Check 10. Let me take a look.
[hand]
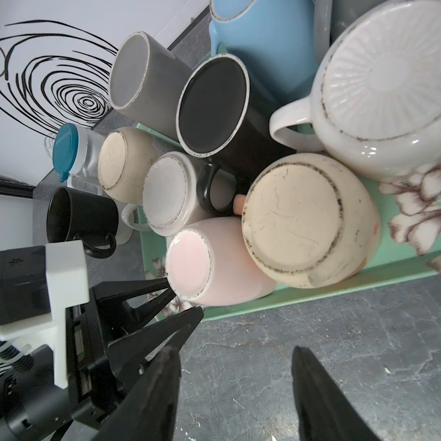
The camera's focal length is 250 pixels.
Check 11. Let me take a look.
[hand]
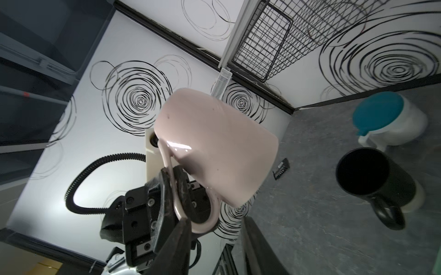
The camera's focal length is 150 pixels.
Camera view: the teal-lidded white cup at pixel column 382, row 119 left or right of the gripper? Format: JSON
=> {"result": "right"}
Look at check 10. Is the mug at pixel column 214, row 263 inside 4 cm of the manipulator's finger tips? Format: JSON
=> {"result": false}
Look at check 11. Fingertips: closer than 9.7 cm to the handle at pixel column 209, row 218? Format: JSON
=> {"result": true}
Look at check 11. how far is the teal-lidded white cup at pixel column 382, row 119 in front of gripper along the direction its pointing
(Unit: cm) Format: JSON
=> {"result_cm": 22.2}
